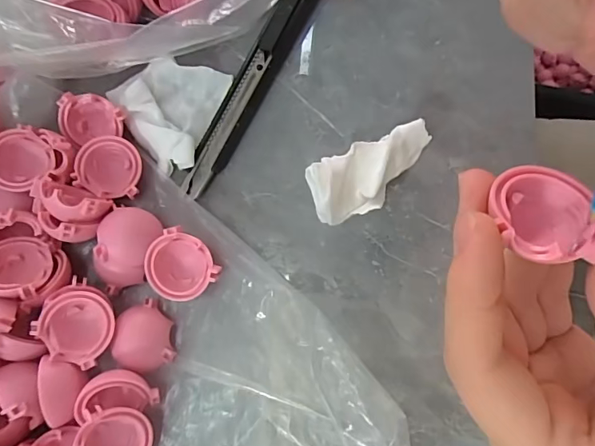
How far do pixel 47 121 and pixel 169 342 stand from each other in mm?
127

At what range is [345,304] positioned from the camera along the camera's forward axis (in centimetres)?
19.8

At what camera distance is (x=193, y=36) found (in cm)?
20.4

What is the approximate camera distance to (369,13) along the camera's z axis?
228mm

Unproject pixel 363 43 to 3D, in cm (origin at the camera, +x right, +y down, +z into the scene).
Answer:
(3.3, -9.1, 22.5)

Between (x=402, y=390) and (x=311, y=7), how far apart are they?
191 millimetres

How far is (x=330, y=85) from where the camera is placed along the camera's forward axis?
22.3 centimetres

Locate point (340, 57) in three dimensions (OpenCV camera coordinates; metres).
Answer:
(0.022, -0.083, 0.225)

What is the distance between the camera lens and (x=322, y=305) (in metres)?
0.199

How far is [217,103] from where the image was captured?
0.739 feet

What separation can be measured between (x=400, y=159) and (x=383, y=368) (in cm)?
9.1

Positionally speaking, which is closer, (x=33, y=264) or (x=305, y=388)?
(x=305, y=388)

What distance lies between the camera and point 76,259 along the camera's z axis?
0.711 ft

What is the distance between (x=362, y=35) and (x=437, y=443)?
0.628 feet

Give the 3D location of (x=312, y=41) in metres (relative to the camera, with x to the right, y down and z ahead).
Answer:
(0.008, -0.092, 0.227)

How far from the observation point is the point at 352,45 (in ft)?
0.740

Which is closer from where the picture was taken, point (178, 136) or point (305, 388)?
point (305, 388)

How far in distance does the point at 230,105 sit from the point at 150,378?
13.2cm

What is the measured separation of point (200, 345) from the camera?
201 millimetres

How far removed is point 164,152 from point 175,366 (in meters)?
0.099

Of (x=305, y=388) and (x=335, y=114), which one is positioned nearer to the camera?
(x=305, y=388)
